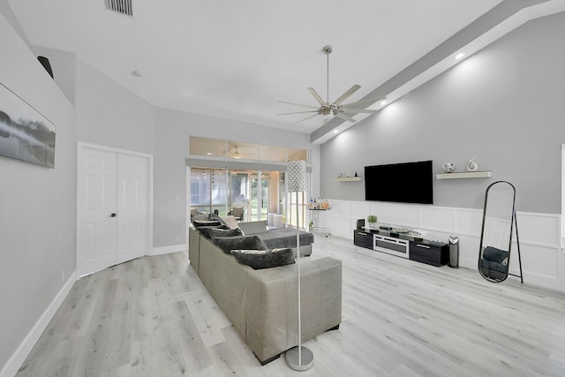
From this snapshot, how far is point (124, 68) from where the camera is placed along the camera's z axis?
372 cm

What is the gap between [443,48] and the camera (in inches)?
161

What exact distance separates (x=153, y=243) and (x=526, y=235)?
670 centimetres

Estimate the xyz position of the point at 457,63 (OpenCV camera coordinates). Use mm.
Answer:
(3335, -2386, 4293)

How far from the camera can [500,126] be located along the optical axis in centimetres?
378

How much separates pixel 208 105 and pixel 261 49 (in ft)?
7.18

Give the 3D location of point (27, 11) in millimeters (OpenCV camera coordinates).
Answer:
(-3002, -2081, 2658)

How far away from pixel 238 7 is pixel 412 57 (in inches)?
136

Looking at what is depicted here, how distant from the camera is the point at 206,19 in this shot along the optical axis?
2918 mm

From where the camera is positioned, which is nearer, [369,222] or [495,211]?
[495,211]

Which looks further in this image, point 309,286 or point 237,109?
point 237,109

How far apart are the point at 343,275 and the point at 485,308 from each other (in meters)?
1.75

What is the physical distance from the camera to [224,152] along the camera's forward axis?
5.89 m

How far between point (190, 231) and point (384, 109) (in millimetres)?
5331

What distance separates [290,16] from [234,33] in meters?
0.81

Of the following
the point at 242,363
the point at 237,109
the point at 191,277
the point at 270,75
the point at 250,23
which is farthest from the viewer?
the point at 237,109

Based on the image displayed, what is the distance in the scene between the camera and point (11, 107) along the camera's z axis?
167cm

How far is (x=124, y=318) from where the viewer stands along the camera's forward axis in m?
2.47

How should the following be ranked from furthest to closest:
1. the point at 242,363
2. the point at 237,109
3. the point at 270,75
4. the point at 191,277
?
the point at 237,109 → the point at 270,75 → the point at 191,277 → the point at 242,363

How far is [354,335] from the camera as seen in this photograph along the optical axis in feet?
7.19

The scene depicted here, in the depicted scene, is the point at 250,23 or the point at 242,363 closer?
the point at 242,363

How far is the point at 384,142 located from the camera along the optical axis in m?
5.67

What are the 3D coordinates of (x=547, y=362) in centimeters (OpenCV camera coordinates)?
(218, 143, 185)
